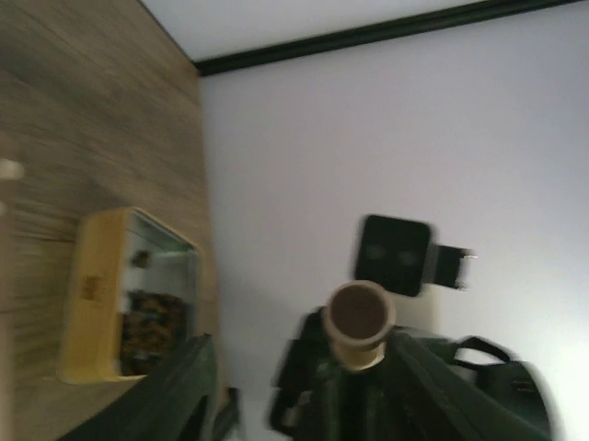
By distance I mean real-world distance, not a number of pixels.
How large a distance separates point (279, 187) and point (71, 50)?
1.509 feet

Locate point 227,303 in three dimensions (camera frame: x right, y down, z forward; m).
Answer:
(-0.154, 0.175, 0.786)

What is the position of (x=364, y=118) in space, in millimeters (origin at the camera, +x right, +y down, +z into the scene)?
(145, -228, 784)

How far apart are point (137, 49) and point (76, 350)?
1.486 feet

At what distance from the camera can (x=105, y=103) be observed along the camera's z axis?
463 millimetres

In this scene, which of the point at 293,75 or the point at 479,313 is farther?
the point at 293,75

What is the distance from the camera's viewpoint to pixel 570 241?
2.246ft

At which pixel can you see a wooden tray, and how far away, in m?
[90,294], 0.361 m

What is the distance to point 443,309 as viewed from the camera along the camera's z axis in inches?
28.11

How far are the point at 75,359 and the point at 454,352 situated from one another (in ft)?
1.12

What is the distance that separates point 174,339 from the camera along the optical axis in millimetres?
504

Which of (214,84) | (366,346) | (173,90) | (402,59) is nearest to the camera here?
(366,346)

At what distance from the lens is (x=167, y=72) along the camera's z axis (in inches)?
25.56

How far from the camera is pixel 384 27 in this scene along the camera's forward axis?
2.533ft

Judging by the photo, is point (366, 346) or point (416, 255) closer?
point (366, 346)

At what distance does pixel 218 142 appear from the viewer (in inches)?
32.74

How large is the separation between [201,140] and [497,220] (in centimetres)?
62.8

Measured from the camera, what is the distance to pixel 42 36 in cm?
37.6
